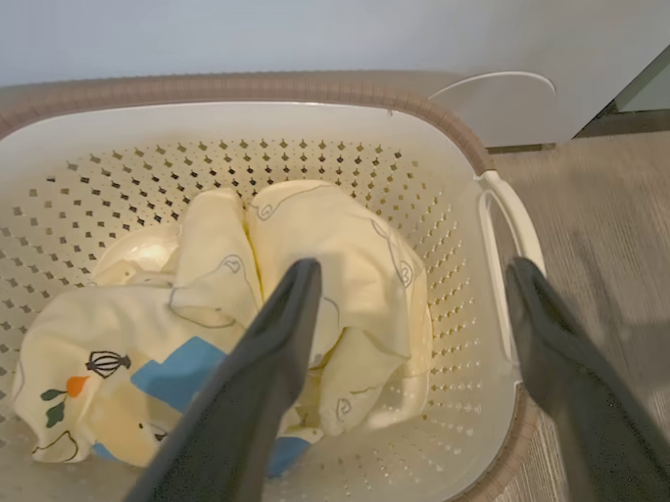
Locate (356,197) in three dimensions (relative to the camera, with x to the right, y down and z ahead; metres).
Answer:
(0.015, -0.038, 0.342)

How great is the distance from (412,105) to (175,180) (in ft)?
0.536

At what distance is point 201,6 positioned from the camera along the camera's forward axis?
0.725ft

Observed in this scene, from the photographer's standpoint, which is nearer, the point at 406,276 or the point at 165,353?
the point at 165,353

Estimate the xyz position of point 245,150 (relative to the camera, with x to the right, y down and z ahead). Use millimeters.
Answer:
(-57, -65, 317)

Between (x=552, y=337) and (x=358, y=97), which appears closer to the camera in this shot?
(x=552, y=337)

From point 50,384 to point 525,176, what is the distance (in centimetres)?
38.1

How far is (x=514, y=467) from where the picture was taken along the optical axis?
0.215 m

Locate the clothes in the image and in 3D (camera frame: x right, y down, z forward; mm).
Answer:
(340, 241), at (4, -6, 286)

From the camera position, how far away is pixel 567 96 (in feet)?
1.048

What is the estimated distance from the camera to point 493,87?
0.987 ft

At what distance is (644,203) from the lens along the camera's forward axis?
16.75 inches

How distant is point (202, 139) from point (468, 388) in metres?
0.218

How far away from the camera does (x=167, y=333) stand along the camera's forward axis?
0.260 metres

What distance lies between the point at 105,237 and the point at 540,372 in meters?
0.329

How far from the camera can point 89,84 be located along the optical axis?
27.4 cm

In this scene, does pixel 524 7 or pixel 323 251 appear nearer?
pixel 524 7

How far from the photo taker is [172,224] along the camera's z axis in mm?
361
